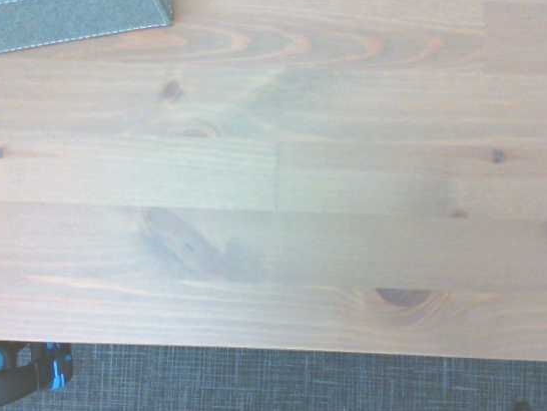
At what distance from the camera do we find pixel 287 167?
0.383 metres

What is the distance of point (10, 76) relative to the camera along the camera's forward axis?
385 mm

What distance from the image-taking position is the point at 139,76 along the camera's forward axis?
0.385 metres

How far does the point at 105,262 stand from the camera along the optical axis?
38.0cm

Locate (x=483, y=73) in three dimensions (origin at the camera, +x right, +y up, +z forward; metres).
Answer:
(0.131, 0.082, 0.384)

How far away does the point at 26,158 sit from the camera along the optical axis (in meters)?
0.383

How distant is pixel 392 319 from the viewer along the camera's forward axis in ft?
1.242

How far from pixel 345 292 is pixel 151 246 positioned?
0.124 m

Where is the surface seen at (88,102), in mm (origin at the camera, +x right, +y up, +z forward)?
(-117, 65, 384)

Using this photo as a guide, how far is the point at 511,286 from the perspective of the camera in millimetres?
379

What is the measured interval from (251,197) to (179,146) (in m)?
0.056

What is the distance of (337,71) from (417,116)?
0.058 meters

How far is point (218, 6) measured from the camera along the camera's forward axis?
1.270 ft

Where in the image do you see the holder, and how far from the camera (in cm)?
(53, 9), 34.0 cm

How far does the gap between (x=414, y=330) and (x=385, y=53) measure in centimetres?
17.4
